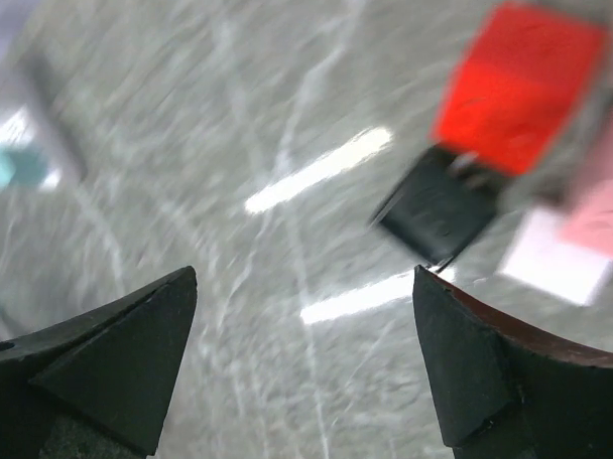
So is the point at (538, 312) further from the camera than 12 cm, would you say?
Yes.
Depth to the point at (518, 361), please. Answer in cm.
6.8 cm.
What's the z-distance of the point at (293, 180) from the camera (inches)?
13.6 in.
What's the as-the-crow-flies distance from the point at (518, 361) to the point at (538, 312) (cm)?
26.2 cm.
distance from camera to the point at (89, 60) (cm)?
41.0 cm.
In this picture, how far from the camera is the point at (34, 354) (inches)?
2.8 in.
